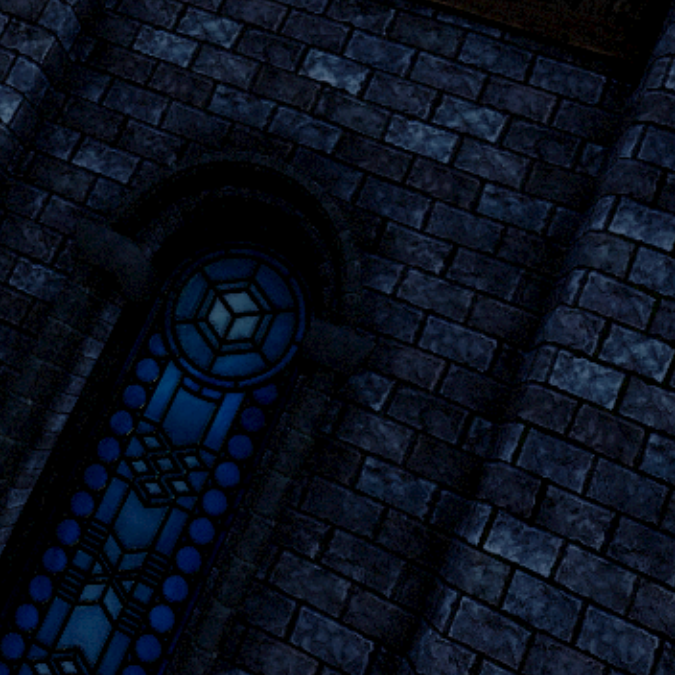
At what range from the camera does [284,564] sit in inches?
113

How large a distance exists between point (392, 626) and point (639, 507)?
1145 millimetres

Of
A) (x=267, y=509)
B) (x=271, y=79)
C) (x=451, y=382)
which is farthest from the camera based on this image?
(x=271, y=79)

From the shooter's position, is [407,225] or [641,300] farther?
[407,225]

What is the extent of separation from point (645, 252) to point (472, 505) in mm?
1335

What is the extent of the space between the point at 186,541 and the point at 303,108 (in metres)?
2.44

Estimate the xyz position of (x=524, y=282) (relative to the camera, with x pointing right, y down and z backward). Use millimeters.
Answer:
(875, -267, -3197)

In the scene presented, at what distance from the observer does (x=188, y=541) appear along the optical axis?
327 cm

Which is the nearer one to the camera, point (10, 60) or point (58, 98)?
point (10, 60)

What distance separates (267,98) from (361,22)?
0.67 meters

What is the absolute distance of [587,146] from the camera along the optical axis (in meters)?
3.35

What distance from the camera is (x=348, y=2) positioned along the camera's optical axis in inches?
136

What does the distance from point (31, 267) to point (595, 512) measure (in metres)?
2.88

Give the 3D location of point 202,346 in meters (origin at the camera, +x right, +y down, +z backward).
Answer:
(-0.80, 0.05, -3.48)

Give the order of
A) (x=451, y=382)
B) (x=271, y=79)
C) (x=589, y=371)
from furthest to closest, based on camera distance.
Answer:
1. (x=271, y=79)
2. (x=451, y=382)
3. (x=589, y=371)

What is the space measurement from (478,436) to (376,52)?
6.82 ft

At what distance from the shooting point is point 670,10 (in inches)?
133

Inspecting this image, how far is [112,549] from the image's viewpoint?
3234 millimetres

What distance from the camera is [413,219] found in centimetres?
323

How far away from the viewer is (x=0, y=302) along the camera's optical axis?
118 inches

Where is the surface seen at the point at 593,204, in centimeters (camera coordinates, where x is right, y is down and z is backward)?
(117, -63, -315)

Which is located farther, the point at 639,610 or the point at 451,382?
the point at 451,382

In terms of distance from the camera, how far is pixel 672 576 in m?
2.70
